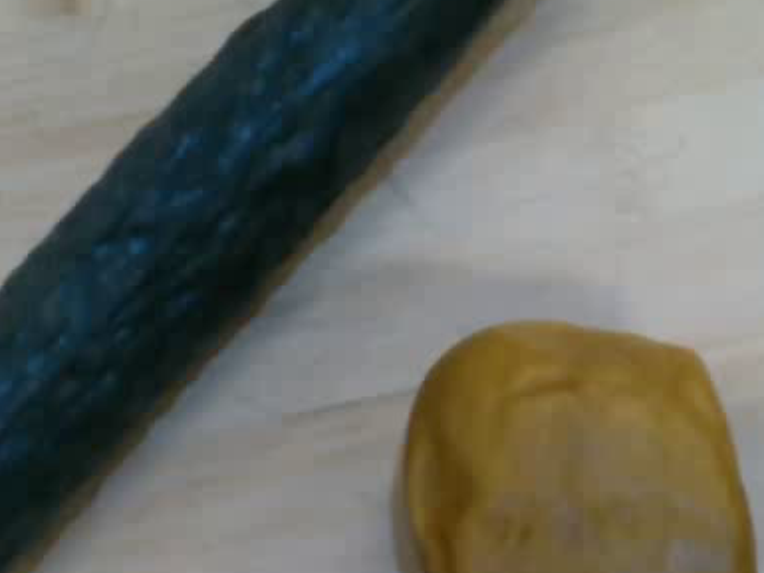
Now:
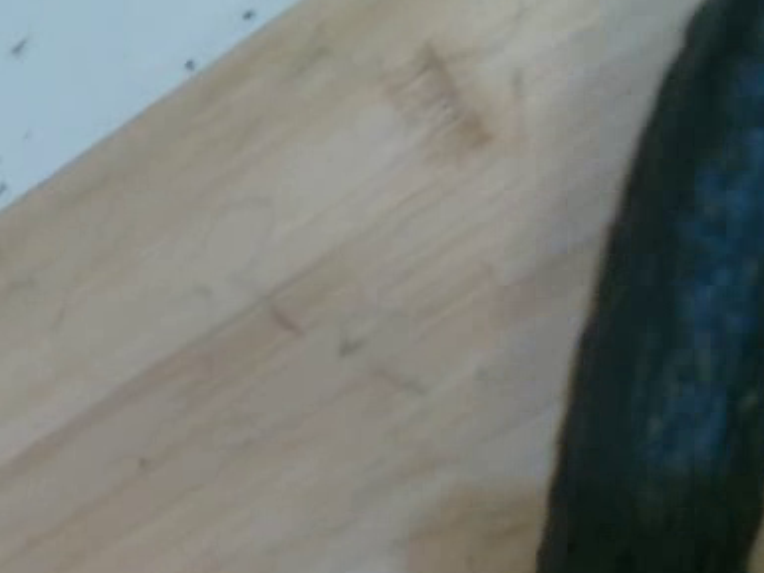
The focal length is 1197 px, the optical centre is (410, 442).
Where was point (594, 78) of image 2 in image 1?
out of view
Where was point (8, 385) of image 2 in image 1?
out of view
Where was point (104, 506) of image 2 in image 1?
out of view
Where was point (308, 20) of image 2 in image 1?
out of view
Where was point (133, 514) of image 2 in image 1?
out of view
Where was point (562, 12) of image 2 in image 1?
out of view
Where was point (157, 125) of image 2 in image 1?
out of view
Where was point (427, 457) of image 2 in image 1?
out of view
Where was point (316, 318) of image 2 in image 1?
out of view
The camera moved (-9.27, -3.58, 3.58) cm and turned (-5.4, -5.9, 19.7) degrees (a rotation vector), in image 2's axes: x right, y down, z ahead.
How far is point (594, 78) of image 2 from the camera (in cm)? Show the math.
Match in image 1: out of view, so can't triangulate
Estimated depth ≈ 22.4 cm
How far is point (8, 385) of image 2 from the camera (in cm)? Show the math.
Match in image 1: out of view, so can't triangulate
Estimated depth ≈ 24.8 cm
